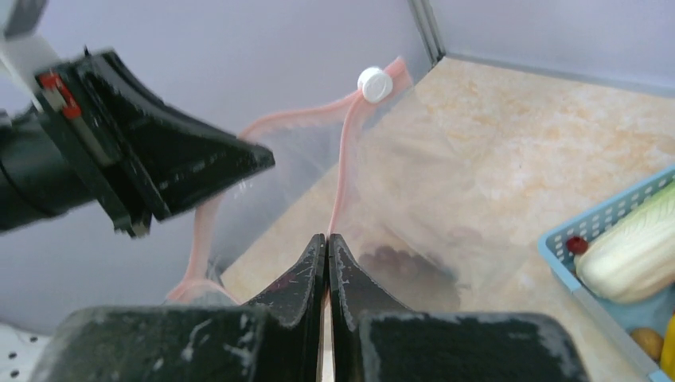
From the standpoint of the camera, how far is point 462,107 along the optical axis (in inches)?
26.42

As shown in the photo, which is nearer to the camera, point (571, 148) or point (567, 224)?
point (567, 224)

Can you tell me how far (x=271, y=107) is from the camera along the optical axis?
0.692m

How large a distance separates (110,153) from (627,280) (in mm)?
443

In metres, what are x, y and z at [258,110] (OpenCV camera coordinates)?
(-0.157, -0.164, 0.680)

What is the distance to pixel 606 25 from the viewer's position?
50.5 centimetres

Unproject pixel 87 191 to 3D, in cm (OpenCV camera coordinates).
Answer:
(-14.3, -0.1, 19.5)

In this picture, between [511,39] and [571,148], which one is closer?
[571,148]

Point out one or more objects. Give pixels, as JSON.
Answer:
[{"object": "white slider", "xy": [374, 83]}]

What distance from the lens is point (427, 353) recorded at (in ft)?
0.103

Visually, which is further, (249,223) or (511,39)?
(249,223)

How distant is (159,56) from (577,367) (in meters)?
0.656

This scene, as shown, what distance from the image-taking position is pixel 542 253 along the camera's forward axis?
1.198 feet

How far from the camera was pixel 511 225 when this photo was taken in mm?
486

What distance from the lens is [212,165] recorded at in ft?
0.747

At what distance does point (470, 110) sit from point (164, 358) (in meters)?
0.704

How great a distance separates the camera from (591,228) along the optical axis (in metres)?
0.382

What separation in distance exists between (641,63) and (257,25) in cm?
61.5
